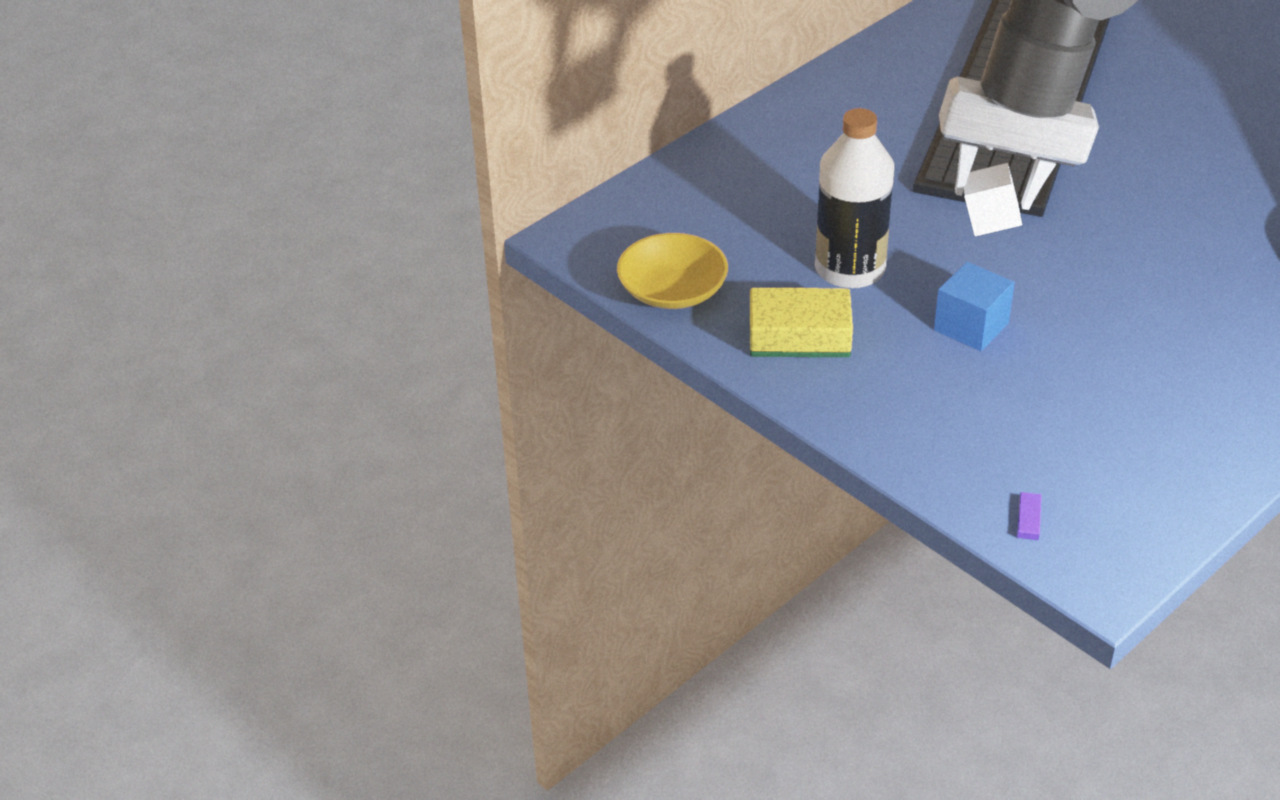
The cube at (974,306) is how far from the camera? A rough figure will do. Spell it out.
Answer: One hundred sixty-nine centimetres
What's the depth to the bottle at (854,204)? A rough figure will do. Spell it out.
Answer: One hundred seventy-three centimetres
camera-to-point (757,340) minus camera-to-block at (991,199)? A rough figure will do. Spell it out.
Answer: Twenty-five centimetres
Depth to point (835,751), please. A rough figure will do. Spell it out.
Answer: Two hundred fifty centimetres
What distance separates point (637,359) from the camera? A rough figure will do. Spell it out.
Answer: Two hundred twelve centimetres
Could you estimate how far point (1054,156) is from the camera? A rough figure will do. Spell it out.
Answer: One hundred forty-four centimetres
